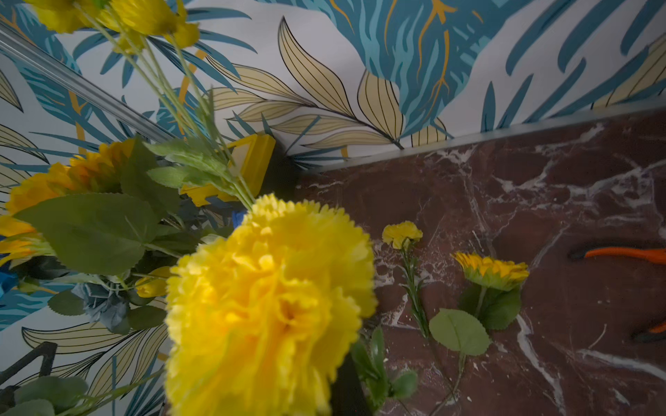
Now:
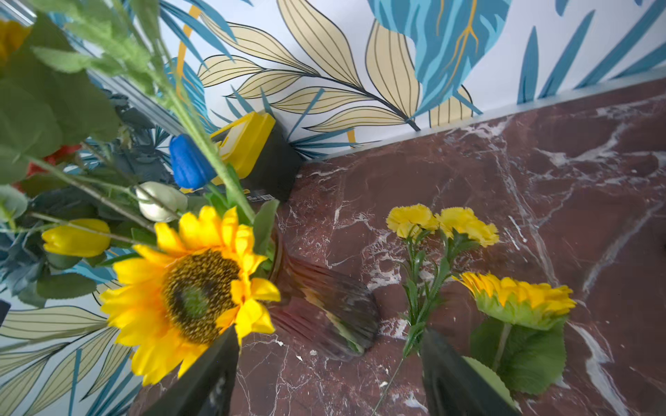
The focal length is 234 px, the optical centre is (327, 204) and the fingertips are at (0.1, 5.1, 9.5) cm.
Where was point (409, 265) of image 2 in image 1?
[406, 268]
